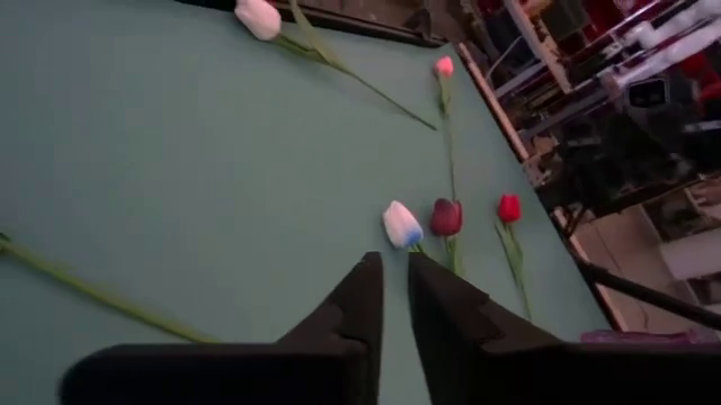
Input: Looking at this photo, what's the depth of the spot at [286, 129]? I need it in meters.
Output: 0.359
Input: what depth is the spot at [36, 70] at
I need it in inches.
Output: 9.3
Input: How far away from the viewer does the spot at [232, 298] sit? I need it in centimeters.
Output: 25.9
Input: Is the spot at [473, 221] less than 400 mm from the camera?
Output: Nope
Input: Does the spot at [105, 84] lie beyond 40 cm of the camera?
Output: Nope
